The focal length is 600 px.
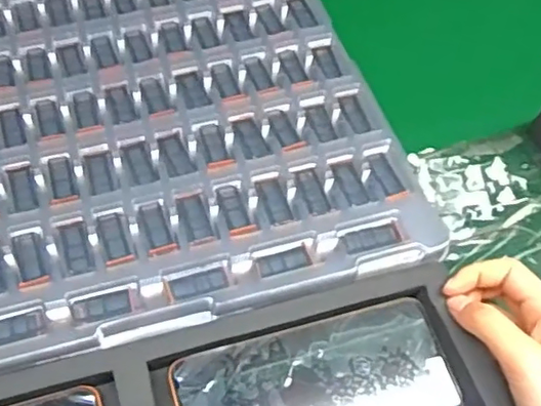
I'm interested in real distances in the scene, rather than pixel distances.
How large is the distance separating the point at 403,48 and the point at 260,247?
180.1 centimetres

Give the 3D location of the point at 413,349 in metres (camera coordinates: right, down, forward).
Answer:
(0.088, 0.093, 0.387)

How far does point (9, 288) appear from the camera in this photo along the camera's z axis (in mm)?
359

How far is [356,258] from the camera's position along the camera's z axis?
1.304ft

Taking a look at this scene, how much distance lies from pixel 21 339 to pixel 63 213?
3.49 inches

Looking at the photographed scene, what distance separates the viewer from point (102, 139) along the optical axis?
0.430 m

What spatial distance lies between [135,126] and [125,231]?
8.8 centimetres

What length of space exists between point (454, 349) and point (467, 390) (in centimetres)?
2.5

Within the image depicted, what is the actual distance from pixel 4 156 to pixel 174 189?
0.124m

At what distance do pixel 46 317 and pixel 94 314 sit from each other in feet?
0.095

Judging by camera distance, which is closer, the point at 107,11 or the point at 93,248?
the point at 93,248

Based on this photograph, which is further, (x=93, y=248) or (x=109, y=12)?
(x=109, y=12)

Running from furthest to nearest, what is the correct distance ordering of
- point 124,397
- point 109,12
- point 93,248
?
1. point 109,12
2. point 93,248
3. point 124,397

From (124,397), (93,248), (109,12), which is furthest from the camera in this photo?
(109,12)

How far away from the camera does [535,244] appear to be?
18.50 inches

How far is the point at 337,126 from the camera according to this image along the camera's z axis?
1.510 ft

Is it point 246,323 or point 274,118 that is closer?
point 246,323

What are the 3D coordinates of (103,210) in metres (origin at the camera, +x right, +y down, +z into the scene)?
(-0.113, 0.006, 0.397)

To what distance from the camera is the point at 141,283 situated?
37.0 cm

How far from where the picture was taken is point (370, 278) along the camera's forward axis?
39.5cm

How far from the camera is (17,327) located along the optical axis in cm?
35.0

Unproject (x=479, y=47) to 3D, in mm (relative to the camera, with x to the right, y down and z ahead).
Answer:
(678, -507, 2137)

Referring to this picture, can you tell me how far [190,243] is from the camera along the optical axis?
390mm
